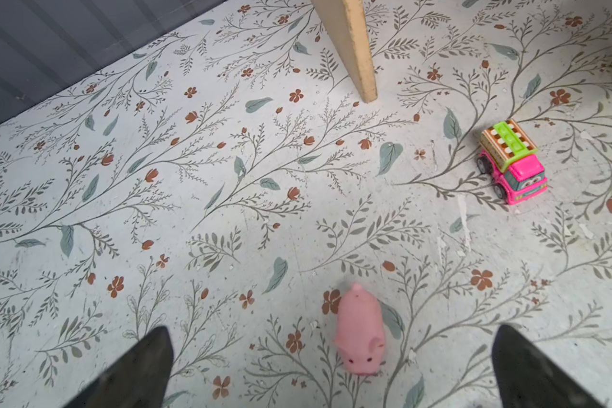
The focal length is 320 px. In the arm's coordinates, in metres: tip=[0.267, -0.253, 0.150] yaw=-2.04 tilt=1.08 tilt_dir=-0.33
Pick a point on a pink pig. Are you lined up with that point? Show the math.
Pink pig: at (361, 337)
Where the gripper would land if lowered vertically: (382, 372)
Offset right in the image ~ -0.008 m
Offset up in the image ~ 0.016 m
Image right, in the arm's axes = (cos(yaw), sin(yaw)) = (cos(-2.04), sin(-2.04)) = (-0.452, -0.892)
Image up, in the arm's axes = (-sin(yaw), cos(yaw)) = (0.892, -0.452)
Move = offset right * image right + offset up * image up = -0.008 * (-0.452, -0.892) + 0.016 * (0.892, -0.452) = (0.018, 0.000) m
New position = tip + move = (0.267, -0.253) + (0.018, 0.000) = (0.285, -0.253) m
Distance to move = sqrt(0.018**2 + 0.000**2) = 0.018 m
Lined up (within 0.02 m)? 0.018 < 0.02, so yes
